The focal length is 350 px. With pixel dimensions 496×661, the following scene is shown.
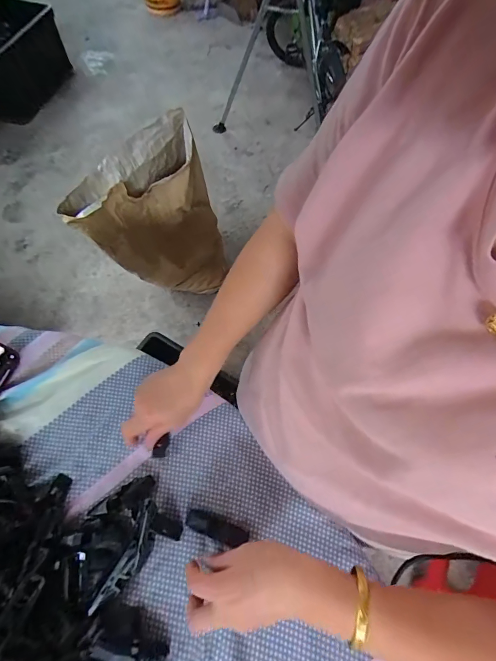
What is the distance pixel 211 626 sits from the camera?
12.30 inches

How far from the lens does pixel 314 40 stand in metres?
1.892

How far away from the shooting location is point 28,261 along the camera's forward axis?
1530mm

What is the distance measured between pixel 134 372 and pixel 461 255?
1.397 feet

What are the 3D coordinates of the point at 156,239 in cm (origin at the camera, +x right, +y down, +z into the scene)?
(-32.2, -32.1, 122.2)

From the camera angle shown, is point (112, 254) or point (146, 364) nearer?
point (146, 364)

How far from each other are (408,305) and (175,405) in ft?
0.949

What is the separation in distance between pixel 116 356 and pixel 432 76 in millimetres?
463

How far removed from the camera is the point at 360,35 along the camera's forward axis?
2.163 m

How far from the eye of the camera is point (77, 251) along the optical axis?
5.254ft

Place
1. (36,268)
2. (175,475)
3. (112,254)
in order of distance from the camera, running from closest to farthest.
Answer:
(175,475) → (112,254) → (36,268)

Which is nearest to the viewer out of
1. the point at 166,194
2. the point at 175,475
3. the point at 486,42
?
the point at 486,42

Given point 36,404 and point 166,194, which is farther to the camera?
point 166,194

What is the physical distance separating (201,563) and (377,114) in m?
0.415

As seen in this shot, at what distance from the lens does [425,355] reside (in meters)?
0.188

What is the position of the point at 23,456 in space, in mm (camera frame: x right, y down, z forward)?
(-276, 155, 424)

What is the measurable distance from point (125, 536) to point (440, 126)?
0.460m

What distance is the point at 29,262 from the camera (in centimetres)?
153.2

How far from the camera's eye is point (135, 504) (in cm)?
40.0

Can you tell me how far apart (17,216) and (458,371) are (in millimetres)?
2059

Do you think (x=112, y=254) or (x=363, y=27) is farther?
(x=363, y=27)

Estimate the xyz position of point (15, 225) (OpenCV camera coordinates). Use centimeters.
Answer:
(-114.5, -51.9, 170.2)

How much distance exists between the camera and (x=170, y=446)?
44.2cm
